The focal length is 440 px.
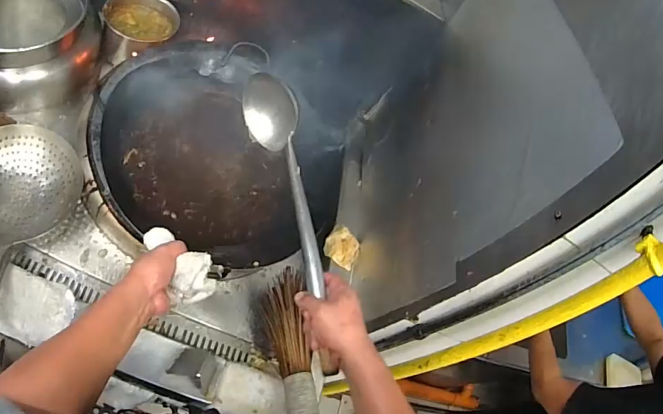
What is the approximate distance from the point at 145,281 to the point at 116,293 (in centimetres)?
3.9

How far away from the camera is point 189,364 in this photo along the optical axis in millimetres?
607

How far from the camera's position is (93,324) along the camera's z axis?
0.394 m

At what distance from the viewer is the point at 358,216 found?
3.132ft

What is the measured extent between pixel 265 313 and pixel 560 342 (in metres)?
0.937

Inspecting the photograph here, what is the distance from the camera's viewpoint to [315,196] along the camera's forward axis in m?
0.848

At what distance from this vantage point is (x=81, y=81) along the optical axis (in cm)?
77.0

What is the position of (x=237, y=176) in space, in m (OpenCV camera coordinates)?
(-0.167, -0.055, 0.763)

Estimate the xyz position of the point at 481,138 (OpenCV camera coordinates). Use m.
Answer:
(0.236, -0.098, 0.643)

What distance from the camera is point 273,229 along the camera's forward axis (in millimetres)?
767

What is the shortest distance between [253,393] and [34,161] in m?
0.565

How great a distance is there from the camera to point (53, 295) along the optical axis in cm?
54.5

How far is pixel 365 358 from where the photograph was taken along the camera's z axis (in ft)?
1.643

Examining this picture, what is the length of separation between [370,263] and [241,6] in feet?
1.972

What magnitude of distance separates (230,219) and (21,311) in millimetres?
373

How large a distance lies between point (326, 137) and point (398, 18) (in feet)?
0.999

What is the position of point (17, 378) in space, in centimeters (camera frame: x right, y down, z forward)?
(-26.0, 16.2, 28.9)

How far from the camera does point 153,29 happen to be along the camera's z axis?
0.861 m
